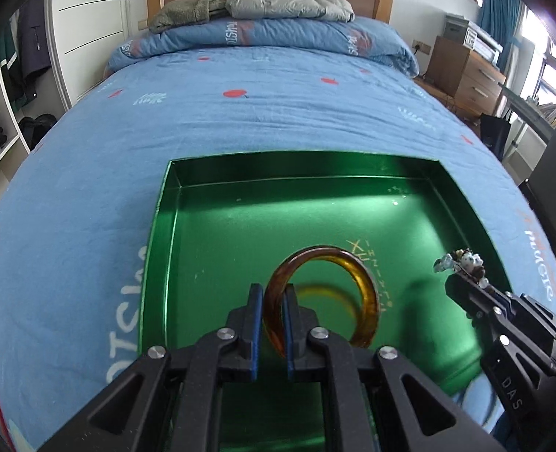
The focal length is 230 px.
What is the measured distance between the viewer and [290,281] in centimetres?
15.2

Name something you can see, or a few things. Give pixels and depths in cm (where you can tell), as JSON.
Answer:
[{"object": "blue printed cover", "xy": [276, 104], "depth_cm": 32.7}, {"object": "amber bangle", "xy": [364, 280]}, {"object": "green tray", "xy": [217, 240], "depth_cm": 17.0}, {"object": "beaded bracelet", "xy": [463, 260]}]

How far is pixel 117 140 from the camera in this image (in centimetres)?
25.8

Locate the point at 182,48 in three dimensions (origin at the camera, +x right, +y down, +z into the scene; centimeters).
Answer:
(-42.7, -80.6, 71.5)

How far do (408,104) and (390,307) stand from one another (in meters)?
0.545

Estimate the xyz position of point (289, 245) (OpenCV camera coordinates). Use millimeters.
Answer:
(9, 15, 171)

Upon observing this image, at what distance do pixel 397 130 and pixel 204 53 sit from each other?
30.06 inches

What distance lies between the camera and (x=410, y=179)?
0.233 metres

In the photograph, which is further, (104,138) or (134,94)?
(134,94)

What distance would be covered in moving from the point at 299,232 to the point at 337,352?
0.119m

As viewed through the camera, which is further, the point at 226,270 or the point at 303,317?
the point at 226,270

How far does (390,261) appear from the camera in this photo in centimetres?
16.9

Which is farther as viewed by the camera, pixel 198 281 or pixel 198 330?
pixel 198 281

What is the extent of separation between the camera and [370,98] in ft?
1.342

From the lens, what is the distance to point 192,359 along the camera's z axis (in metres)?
0.062

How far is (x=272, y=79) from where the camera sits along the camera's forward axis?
1.368 feet

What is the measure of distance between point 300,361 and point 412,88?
91.9 cm

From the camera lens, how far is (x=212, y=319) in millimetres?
133
